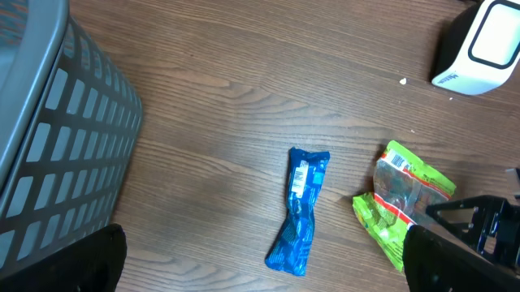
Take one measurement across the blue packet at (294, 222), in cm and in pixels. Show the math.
True span ≈ 18.0 cm
Edges: (284, 271), (309, 153)
Apparent span = sqrt((309 - 284)^2 + (271 - 153)^2) = 121 px
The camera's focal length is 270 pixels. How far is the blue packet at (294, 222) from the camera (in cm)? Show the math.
Distance from the camera = focal length * true span / apparent span = 270 * 18.0 / 121 = 40.2 cm
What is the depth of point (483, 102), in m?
0.449
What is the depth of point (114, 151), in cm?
30.7
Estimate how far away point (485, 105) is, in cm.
44.9
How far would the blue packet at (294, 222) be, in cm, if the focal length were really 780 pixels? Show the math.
Distance from the camera = focal length * true span / apparent span = 780 * 18.0 / 121 = 116.0 cm
